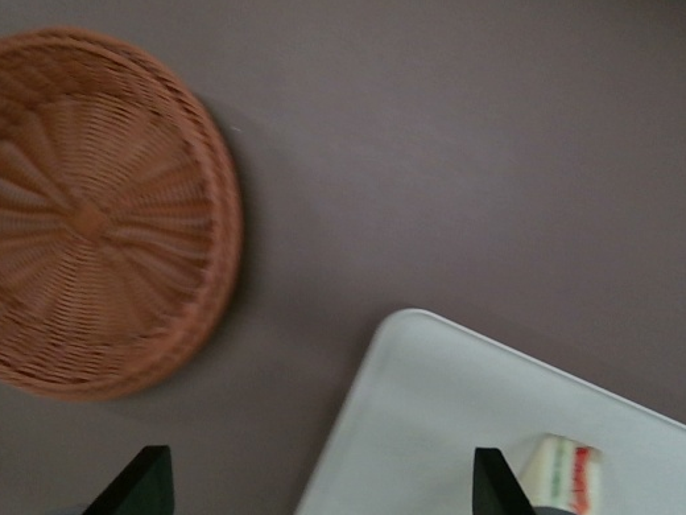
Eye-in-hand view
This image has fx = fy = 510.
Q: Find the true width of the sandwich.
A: 6.5 centimetres.
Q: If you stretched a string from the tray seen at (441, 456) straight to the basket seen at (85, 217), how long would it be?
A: 37.6 centimetres.
